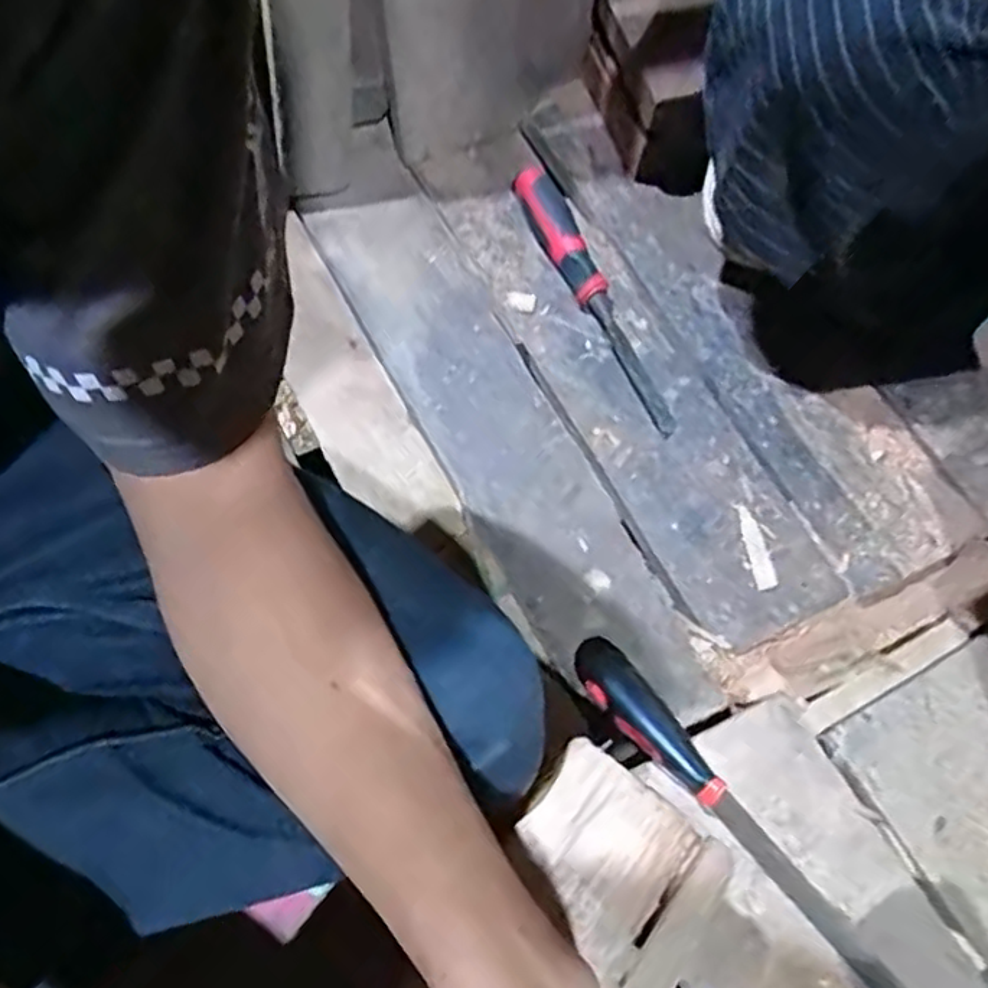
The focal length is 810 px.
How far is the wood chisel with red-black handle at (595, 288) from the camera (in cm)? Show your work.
Edges: (528, 166), (663, 437)
True size ~ 22.8 cm
Size in the image = sqrt((663 - 528)**2 + (437 - 166)**2) = 303 px
Depth = focal length * true size / size in the image = 810 * 22.8 / 303 = 61.0 cm
